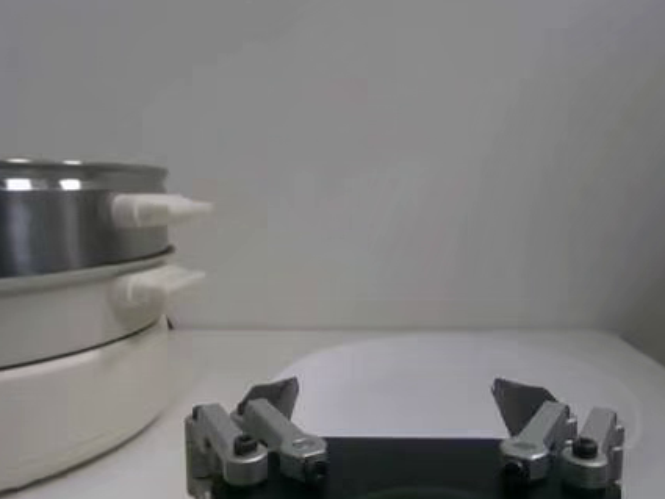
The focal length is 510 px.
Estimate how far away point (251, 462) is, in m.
0.142
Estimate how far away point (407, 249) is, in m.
0.743
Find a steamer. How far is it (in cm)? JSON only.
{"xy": [8, 338], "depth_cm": 32.7}
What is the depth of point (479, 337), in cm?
70.6
